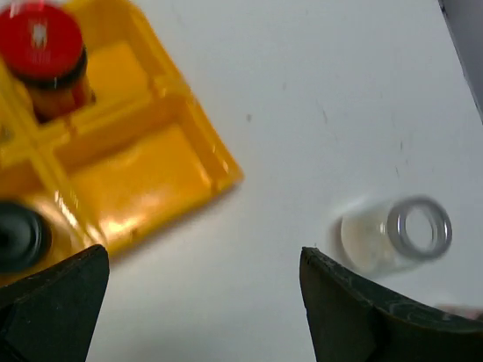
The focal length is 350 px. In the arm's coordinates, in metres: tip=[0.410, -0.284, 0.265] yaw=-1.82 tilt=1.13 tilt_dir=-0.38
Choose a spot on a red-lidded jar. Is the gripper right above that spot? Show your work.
Red-lidded jar: at (37, 39)
Spot straight below the gripper: (152, 277)
Error right in the image ≈ -0.106 m
Error up in the image ≈ 0.170 m
Image right, in the arm's axes = (cos(yaw), sin(yaw)) = (cos(-1.82), sin(-1.82)) = (-0.247, -0.969)
Image up, in the arm's axes = (-sin(yaw), cos(yaw)) = (0.969, -0.247)
Move = error right · image right + error up · image up = -0.106 · (-0.247, -0.969) + 0.170 · (0.969, -0.247) = (0.191, 0.061) m
New position = tip + move = (0.410, -0.284) + (0.191, 0.061) = (0.601, -0.223) m
Length of the move = √(0.191² + 0.061²) = 0.201 m
Lined up (within 0.02 m)? 0.201 ≥ 0.02, so no
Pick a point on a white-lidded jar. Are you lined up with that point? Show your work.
White-lidded jar: at (392, 236)
Spot straight below the gripper: (152, 277)
Error right in the image ≈ 0.241 m
Error up in the image ≈ 0.042 m
Image right, in the arm's axes = (cos(yaw), sin(yaw)) = (cos(-1.82), sin(-1.82)) = (-0.247, -0.969)
Image up, in the arm's axes = (-sin(yaw), cos(yaw)) = (0.969, -0.247)
Move = error right · image right + error up · image up = 0.241 · (-0.247, -0.969) + 0.042 · (0.969, -0.247) = (-0.019, -0.244) m
New position = tip + move = (0.410, -0.284) + (-0.019, -0.244) = (0.391, -0.528) m
Length of the move = √((-0.019)² + (-0.244)²) = 0.245 m
Lined up (within 0.02 m)? 0.245 ≥ 0.02, so no
